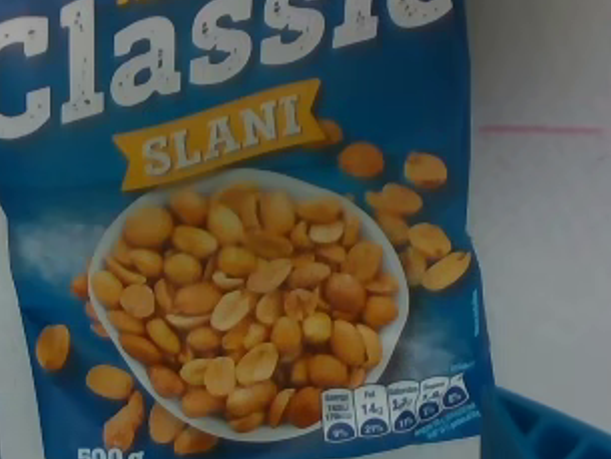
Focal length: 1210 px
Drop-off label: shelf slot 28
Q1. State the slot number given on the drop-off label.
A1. Slot 28

Q2. Depth reading at the peanut bag at pixel x=221, y=141? [inches]
A2. 10.6 in

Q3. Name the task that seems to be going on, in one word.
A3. Grasping

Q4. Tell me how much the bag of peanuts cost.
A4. I can't tell the price of the bag from this photo.

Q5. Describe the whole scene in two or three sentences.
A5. A blue bag of peanuts with a picture of a white bowl full of nuts fills most of the view. It is in front of a pale surface that has a thin pinkish-red line on it. Part of a blue object shows in the lower right corner.

